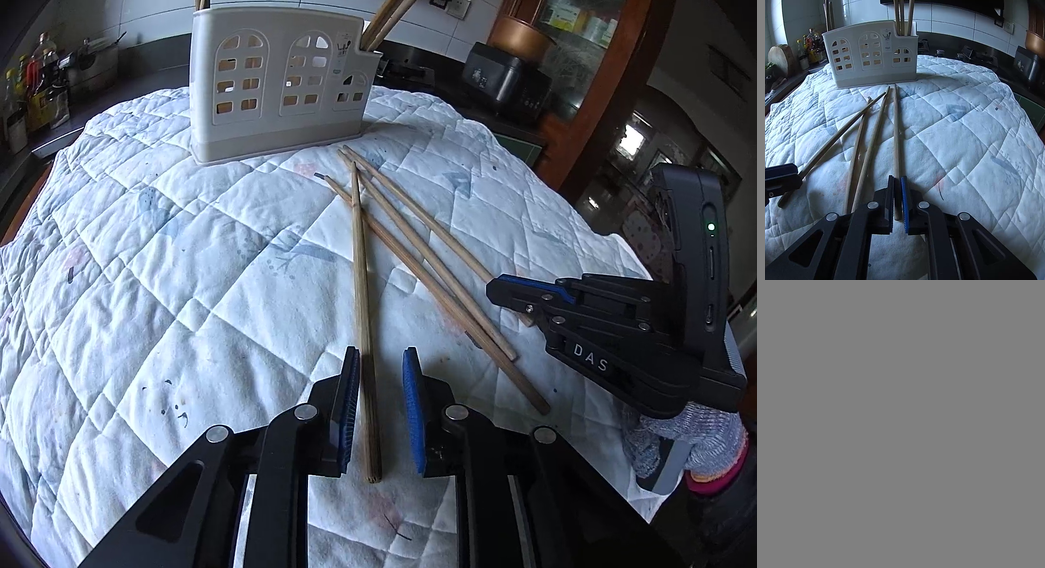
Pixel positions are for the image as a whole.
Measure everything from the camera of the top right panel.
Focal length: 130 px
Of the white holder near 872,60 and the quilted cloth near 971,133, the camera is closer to the quilted cloth.
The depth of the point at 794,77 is 55.7 centimeters.
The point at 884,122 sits 18.7 centimeters from the camera.
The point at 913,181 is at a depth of 12.9 centimeters.
